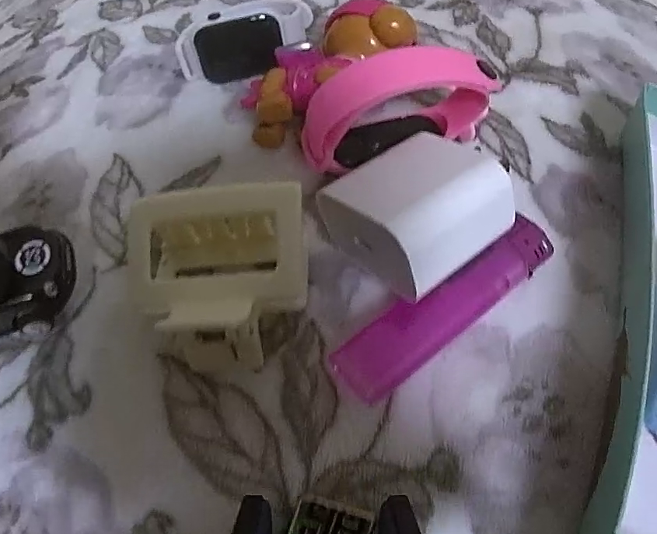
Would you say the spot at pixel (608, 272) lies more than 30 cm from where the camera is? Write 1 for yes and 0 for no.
0
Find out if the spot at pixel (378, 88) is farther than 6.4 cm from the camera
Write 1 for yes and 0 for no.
1
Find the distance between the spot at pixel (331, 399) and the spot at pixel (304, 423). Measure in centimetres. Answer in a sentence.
Measured in 3D, the distance from the spot at pixel (331, 399) to the spot at pixel (304, 423) is 1.0 cm.
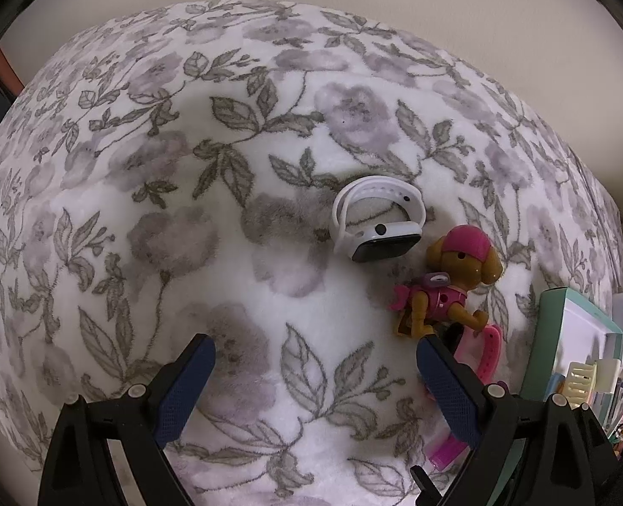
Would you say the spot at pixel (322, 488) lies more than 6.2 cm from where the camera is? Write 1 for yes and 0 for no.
1
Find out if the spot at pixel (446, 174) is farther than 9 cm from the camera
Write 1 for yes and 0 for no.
1
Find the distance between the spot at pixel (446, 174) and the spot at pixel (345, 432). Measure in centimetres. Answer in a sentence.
Measured in 3D, the distance from the spot at pixel (446, 174) to the spot at pixel (345, 432) is 19.0 cm.
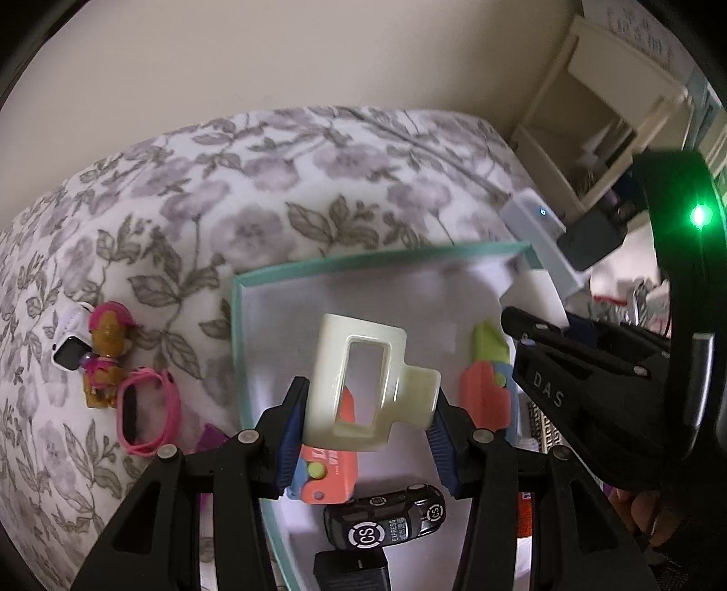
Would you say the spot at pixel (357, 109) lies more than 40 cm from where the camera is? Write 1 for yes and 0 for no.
0
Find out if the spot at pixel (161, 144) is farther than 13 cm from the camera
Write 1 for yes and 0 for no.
1
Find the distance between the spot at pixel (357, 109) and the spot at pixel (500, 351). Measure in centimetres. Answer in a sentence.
Measured in 3D, the distance from the spot at pixel (357, 109) to the spot at pixel (500, 351) is 32.4 cm.
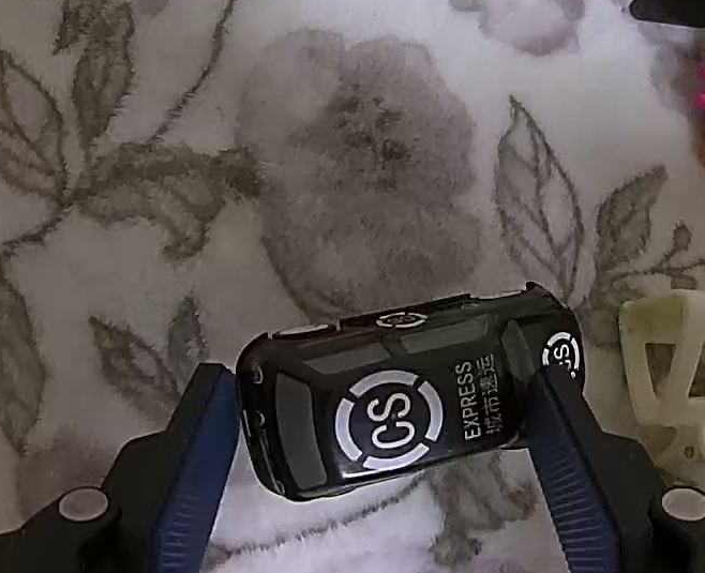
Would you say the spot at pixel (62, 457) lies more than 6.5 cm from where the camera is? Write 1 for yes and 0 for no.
1
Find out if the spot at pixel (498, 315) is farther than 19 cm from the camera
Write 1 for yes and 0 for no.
0
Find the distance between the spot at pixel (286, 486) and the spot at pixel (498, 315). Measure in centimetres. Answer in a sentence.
Measured in 3D, the distance from the spot at pixel (286, 486) to the spot at pixel (498, 315) is 5.0 cm.
